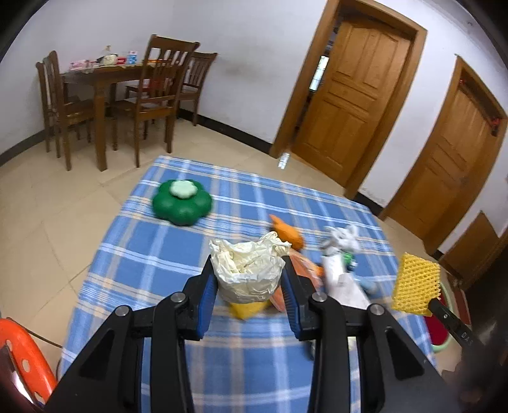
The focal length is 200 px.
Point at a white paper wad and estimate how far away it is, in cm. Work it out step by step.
Pixel: (247, 270)
Edge pixels: (215, 273), (284, 264)
Apparent size = √((284 - 215)² + (273 - 264)²) = 70 px
True size ≈ 3.8 cm
Distance = focal length × true size / apparent size = 200 × 3.8 / 70 = 10.9 cm
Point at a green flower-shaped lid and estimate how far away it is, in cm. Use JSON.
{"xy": [168, 207], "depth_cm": 25.5}
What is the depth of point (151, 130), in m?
1.74
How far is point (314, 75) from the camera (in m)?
1.51
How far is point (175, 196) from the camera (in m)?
0.27
